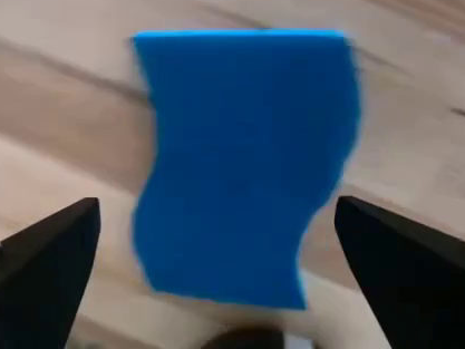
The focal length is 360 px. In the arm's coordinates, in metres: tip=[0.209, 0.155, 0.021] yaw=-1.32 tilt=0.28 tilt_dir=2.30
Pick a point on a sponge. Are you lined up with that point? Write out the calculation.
Sponge: at (244, 160)
Going straight down, the gripper lands at: (238, 163)
Offset right in the image: about 0.002 m
Offset up in the image: about 0.001 m
Image right, in the arm's axes = (cos(yaw), sin(yaw)) = (cos(-1.32), sin(-1.32)) = (0.248, -0.969)
Image up, in the arm's axes = (-sin(yaw), cos(yaw)) = (0.969, 0.248)
Move = offset right * image right + offset up * image up = 0.002 * (0.248, -0.969) + 0.001 * (0.969, 0.248) = (0.001, -0.002) m
Goal = tip + move = (0.209, 0.155) + (0.001, -0.002) = (0.210, 0.153) m
Length of the move = sqrt(0.001^2 + (-0.002)^2) = 0.002 m
Lined up (within 0.02 m)? 0.002 < 0.02, so yes
